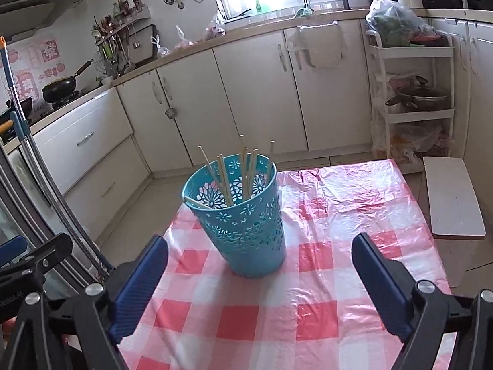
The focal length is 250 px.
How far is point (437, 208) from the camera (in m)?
0.549
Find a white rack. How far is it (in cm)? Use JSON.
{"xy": [379, 53], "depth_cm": 78.5}
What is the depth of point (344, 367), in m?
0.205
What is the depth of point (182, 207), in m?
0.569
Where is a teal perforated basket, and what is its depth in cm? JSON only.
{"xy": [245, 232], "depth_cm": 30.0}
